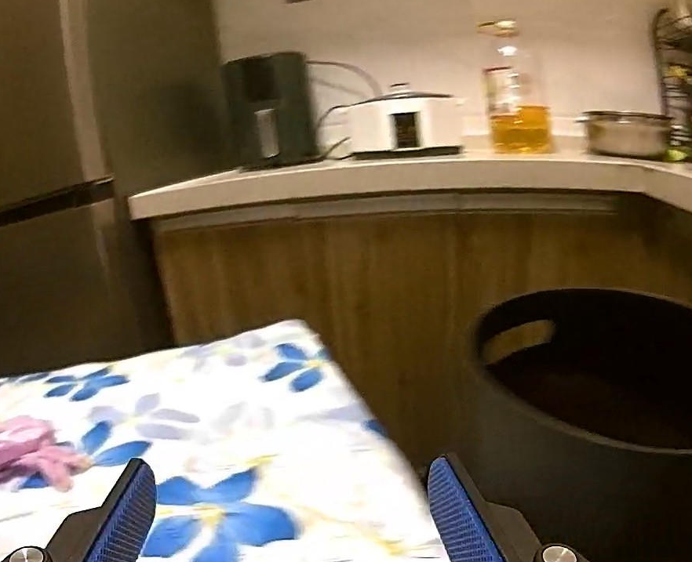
depth reading for the black bin at [624, 426] ... 14.2 inches
depth reading for the spot at [313, 67] ... 50.3 inches
depth reading for the spot at [42, 439] ... 11.4 inches
depth reading for the spot at [173, 208] ... 35.1 inches
depth reading for the spot at [118, 104] ... 33.8 inches
depth reading for the spot at [335, 302] ... 35.6 inches
